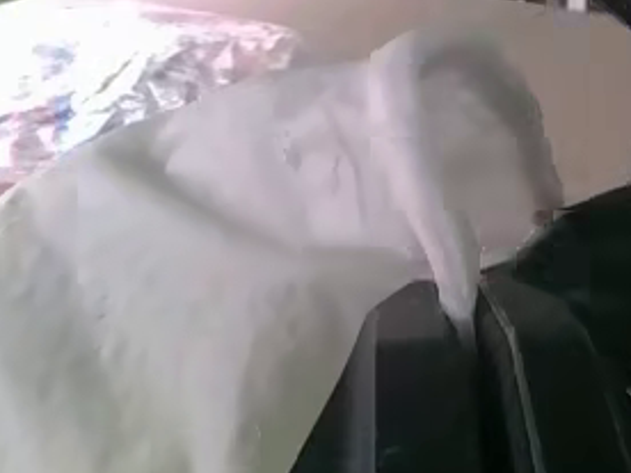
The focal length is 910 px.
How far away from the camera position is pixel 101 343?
0.117 m

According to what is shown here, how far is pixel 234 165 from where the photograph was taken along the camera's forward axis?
5.12 inches

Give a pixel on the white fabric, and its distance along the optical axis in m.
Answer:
(97, 382), 0.114 m

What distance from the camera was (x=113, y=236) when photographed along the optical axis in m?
0.127

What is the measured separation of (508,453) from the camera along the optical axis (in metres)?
0.067

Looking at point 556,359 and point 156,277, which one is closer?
point 556,359

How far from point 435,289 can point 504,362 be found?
16mm

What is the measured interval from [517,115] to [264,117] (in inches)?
1.51

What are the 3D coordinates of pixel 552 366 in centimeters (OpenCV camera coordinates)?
(1.9, 1.1, 7.3)

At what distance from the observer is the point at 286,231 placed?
0.121 m

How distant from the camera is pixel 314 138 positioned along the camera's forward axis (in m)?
0.129

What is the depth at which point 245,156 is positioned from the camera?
0.131m

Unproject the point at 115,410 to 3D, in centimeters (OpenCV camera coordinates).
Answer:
(-2.4, 2.1, 11.2)

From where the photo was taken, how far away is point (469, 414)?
6.9 cm

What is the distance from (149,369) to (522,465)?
0.192 feet

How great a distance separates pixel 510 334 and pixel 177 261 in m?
0.056
